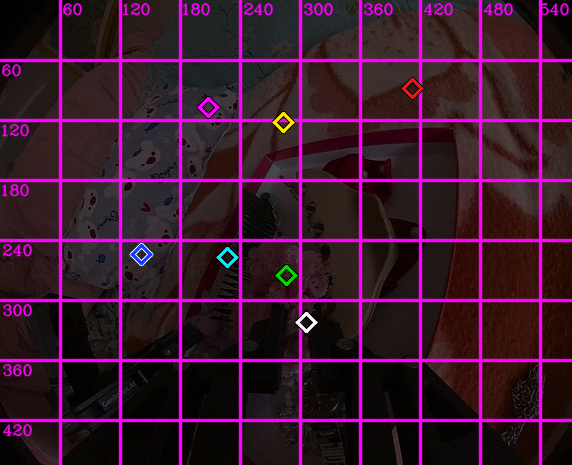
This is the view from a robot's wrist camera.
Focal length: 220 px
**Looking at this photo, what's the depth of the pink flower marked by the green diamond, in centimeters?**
11.3 centimetres

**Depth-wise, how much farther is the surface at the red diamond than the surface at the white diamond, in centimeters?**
6.9 centimetres

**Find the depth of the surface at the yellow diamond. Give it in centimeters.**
29.9 centimetres

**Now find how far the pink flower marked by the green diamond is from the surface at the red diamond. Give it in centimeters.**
24.2 centimetres

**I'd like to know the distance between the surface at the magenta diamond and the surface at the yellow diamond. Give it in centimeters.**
22.6 centimetres

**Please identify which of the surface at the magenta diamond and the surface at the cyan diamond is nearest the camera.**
the surface at the cyan diamond

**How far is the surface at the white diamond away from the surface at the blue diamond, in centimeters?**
37.2 centimetres

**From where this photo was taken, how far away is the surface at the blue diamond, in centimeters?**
34.1 centimetres

